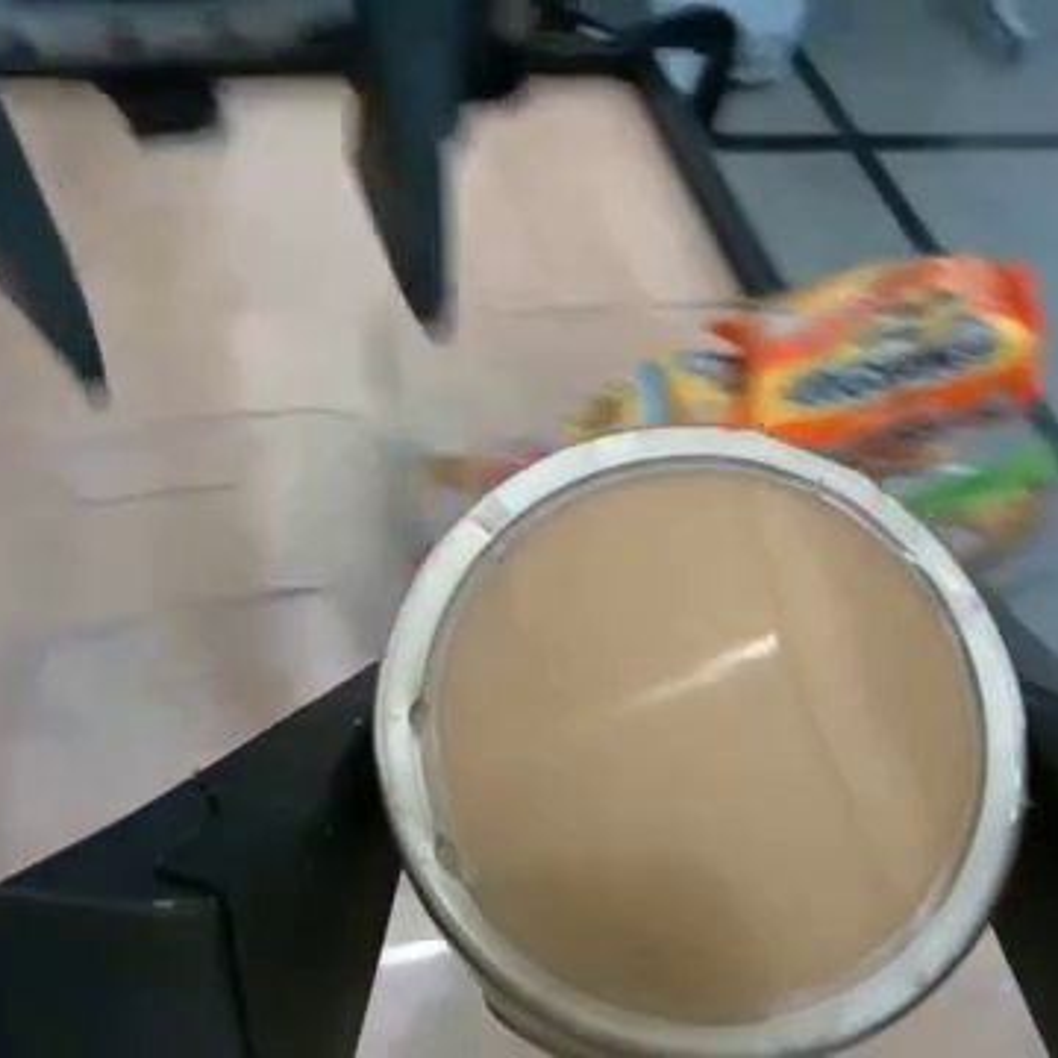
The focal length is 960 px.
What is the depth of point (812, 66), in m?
2.433
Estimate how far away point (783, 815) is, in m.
0.085
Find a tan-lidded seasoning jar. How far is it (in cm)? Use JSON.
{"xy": [697, 733], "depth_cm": 8.8}
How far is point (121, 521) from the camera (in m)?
0.431
